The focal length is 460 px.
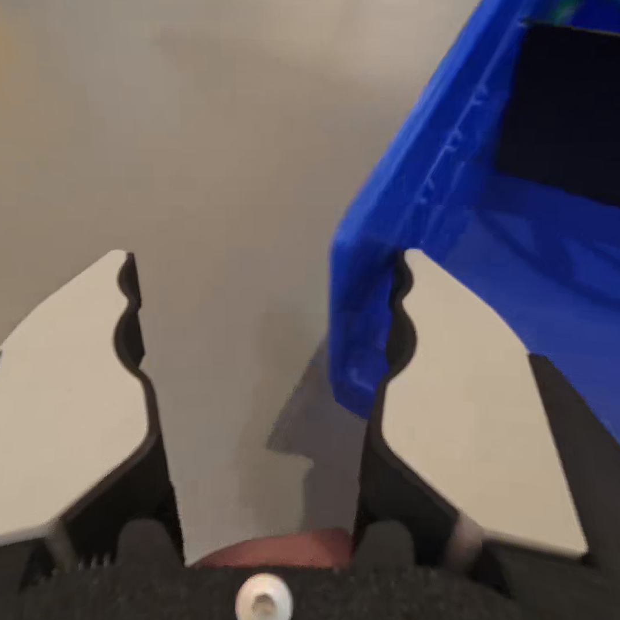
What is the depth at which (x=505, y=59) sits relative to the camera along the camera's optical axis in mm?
176

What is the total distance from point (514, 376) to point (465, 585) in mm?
43

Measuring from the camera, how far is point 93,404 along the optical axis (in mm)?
75

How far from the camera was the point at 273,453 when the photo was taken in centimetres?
18.4

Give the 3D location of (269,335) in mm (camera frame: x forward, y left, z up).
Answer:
(207, 20, -11)

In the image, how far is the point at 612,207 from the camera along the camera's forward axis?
223 mm

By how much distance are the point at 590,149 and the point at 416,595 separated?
8.28 inches

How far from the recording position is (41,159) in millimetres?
268

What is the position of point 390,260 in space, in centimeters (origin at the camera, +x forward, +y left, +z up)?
(13.9, -2.3, 1.5)

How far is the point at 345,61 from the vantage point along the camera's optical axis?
0.292 m

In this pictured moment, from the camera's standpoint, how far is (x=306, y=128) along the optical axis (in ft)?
0.874

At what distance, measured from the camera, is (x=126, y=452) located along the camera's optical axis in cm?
6.8

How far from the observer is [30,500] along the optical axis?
2.41 inches

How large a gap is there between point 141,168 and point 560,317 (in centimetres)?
22.7

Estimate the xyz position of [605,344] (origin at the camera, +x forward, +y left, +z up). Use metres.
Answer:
(0.195, -0.114, -0.013)
